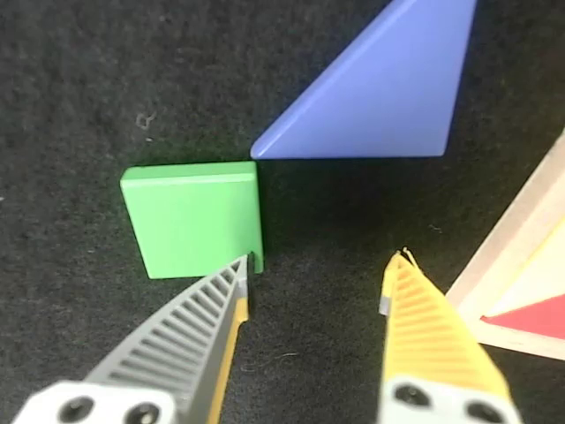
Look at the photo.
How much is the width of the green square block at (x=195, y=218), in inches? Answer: 1.4 inches.
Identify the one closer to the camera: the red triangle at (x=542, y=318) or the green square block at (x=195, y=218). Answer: The green square block.
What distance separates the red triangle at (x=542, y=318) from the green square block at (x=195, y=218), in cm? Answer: 12.2 centimetres.
